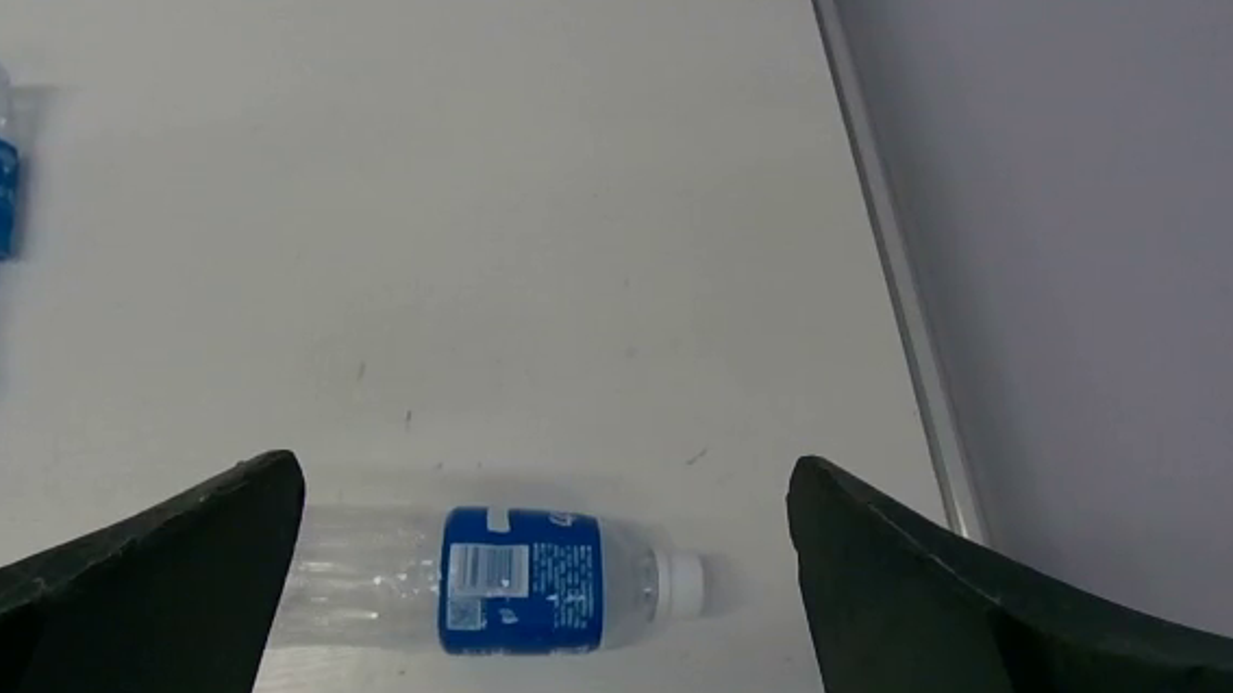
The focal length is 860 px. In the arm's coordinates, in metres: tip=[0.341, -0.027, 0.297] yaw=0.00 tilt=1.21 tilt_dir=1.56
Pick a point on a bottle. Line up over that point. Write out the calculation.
Bottle: at (479, 578)
Spot straight below the gripper: (546, 586)
Offset right in the picture ≈ -0.028 m
Offset up in the picture ≈ 0.002 m
Picture right, in the arm's axes = (cos(yaw), sin(yaw)) = (cos(0.00), sin(0.00)) = (1.000, 0.000)
Picture up, in the arm's axes = (-sin(yaw), cos(yaw)) = (0.000, 1.000)
Move = offset right * picture right + offset up * picture up = -0.028 * (1.000, 0.000) + 0.002 * (0.000, 1.000) = (-0.028, 0.002) m
Target = tip + move = (0.341, -0.027) + (-0.028, 0.002) = (0.313, -0.025) m
Distance to move = sqrt((-0.028)^2 + 0.002^2) = 0.028 m
Lined up to begin with (within 0.02 m)? 0.028 >= 0.02, so no
